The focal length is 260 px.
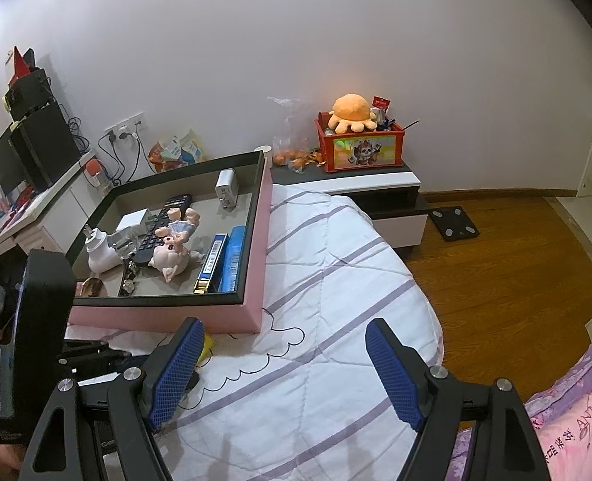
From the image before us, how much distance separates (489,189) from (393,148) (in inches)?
39.40

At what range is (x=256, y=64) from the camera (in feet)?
2.81

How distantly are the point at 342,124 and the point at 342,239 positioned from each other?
767 millimetres

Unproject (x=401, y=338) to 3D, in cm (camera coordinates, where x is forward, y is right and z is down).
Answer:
(18.5, 8.7, 7.8)

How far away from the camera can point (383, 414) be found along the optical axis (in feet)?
0.47

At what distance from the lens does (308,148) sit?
1.08 meters

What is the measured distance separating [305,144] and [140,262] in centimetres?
93.4

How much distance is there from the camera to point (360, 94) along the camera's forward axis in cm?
96.5

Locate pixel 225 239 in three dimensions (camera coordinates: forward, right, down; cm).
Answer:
(26.9, -7.6, -0.1)

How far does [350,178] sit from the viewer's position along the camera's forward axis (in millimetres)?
939

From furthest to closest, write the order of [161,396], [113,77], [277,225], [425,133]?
1. [425,133]
2. [113,77]
3. [277,225]
4. [161,396]

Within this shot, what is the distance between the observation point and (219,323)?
0.20 m

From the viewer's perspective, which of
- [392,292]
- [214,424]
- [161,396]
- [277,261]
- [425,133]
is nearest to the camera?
[161,396]

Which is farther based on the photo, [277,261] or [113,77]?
[113,77]

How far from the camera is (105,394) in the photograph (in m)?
0.06

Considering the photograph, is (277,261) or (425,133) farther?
(425,133)

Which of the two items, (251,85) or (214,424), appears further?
(251,85)

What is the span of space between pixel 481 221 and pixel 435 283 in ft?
2.05

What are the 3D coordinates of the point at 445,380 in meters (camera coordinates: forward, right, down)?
(0.065, 0.051, 0.045)

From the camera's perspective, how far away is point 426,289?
992 millimetres

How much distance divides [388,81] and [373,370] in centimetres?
115.5

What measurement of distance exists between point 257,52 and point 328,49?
289mm

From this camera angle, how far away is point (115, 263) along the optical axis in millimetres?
281
